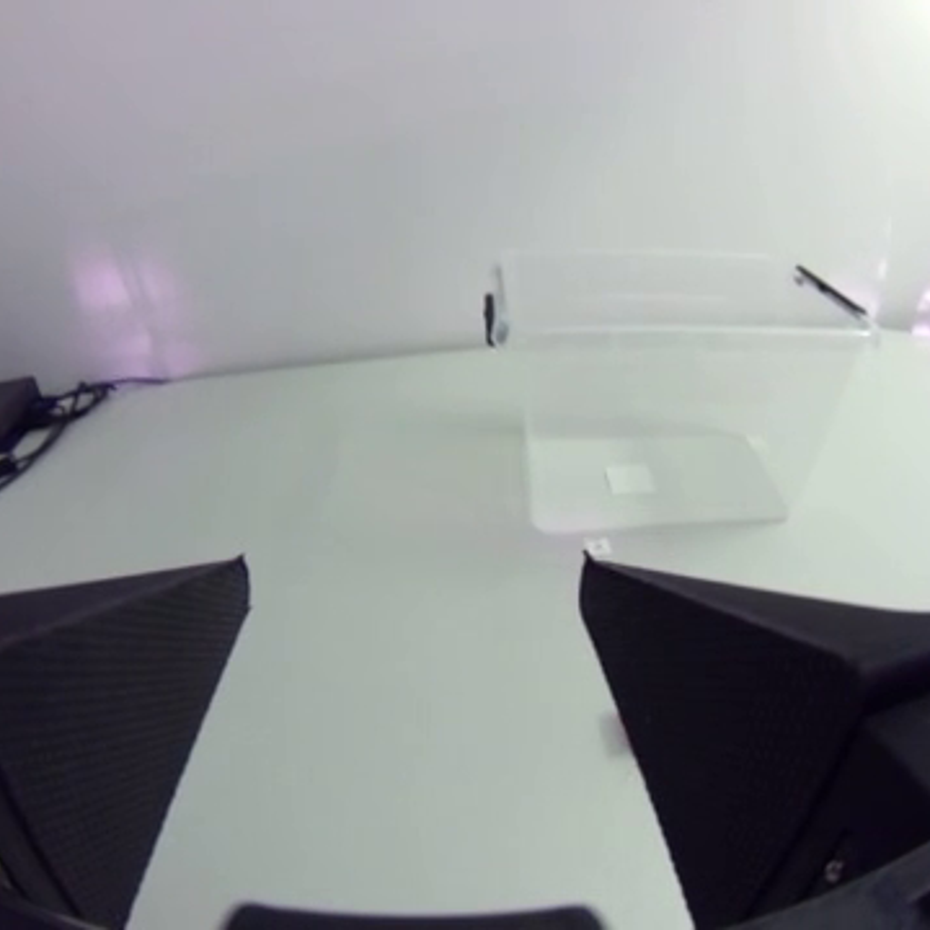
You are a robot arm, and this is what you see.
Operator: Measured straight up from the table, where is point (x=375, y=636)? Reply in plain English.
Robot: It's 0 mm up.
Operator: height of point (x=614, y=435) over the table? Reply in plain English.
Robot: Its height is 97 mm.
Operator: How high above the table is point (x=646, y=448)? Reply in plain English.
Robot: Its height is 82 mm.
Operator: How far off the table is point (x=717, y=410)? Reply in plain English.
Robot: It's 116 mm up.
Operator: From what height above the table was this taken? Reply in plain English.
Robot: The camera is at 315 mm.
